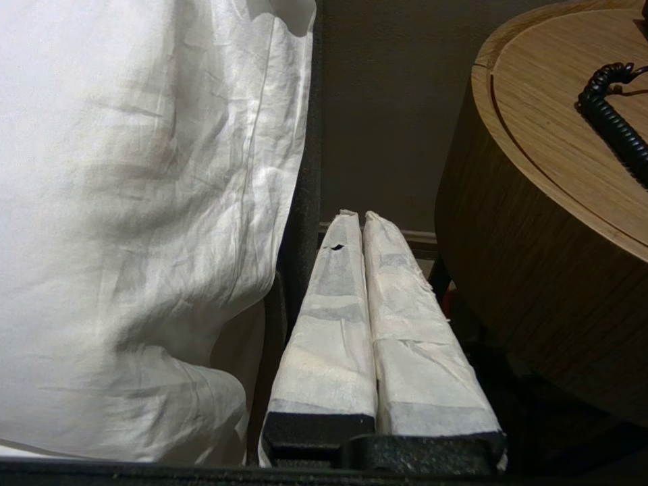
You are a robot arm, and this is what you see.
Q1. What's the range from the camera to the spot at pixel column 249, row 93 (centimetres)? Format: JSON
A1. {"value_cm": 30.7}

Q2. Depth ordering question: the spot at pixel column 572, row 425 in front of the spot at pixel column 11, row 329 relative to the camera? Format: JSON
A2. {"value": false}

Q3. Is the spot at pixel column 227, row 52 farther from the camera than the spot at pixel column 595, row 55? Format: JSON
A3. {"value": false}

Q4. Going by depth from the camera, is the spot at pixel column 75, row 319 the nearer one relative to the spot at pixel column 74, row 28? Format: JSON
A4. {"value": true}

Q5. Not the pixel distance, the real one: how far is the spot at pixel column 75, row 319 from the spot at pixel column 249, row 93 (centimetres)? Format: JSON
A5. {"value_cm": 19.0}

